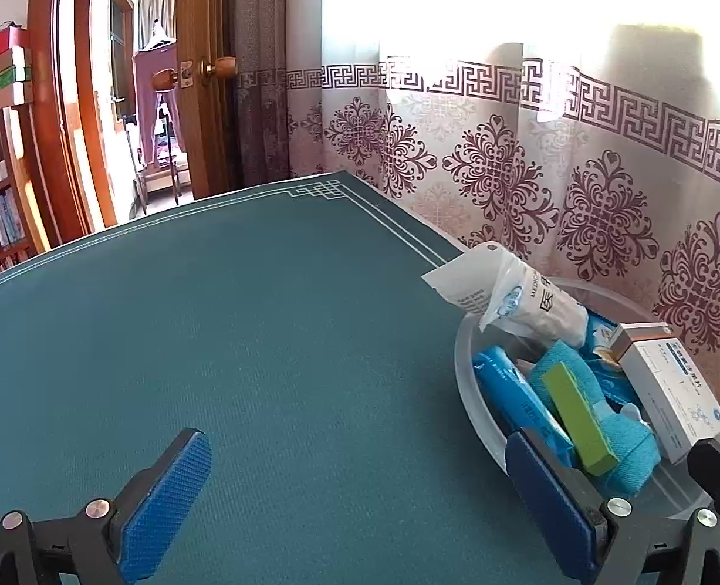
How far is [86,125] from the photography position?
165.4 centimetres

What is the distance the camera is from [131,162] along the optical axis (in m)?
2.557

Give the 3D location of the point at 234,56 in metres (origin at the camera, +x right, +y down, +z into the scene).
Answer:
(-0.357, -0.693, 0.841)

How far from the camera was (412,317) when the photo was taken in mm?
289

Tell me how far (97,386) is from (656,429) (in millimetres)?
389

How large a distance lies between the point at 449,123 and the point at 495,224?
0.154 meters

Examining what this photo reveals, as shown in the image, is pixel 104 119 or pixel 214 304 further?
pixel 104 119

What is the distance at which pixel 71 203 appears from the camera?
1099mm

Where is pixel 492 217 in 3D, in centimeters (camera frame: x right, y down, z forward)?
(18.5, -10.7, 48.0)

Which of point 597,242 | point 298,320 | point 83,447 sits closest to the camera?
point 83,447

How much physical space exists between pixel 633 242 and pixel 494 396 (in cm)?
25.9

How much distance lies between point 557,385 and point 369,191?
1.340 ft

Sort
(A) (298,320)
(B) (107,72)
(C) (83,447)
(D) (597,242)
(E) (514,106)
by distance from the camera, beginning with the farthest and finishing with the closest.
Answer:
(B) (107,72) > (E) (514,106) > (D) (597,242) > (A) (298,320) > (C) (83,447)

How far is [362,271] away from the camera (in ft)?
1.120

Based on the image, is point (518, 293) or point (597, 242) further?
point (597, 242)

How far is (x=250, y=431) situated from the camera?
0.199 metres

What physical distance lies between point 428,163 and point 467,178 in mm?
61

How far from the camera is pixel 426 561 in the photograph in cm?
13.8

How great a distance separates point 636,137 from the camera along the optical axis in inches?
9.68

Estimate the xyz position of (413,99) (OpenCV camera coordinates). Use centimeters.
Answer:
(6.8, -24.9, 41.4)

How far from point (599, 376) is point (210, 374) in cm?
26.8

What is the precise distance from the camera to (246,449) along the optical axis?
0.189 metres

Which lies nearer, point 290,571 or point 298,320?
point 290,571
